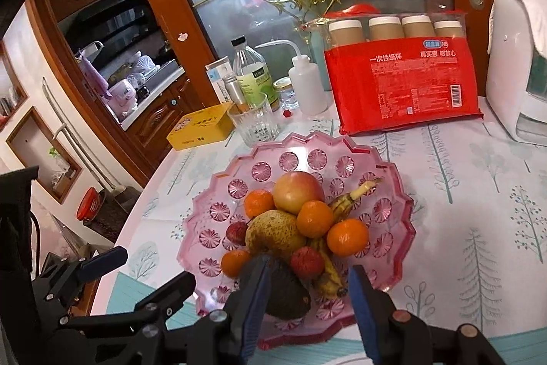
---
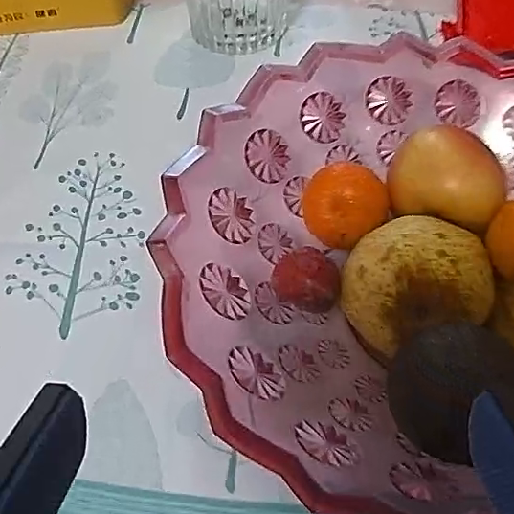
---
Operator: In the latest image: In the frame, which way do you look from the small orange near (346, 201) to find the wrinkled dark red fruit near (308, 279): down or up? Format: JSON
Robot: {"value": "down"}
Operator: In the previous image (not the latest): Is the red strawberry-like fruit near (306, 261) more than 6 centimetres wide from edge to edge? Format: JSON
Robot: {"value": false}
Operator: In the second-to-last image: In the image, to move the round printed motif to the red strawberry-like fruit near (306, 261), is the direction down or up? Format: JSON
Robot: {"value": "down"}
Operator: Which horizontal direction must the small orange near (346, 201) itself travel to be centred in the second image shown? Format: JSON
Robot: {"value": "left"}
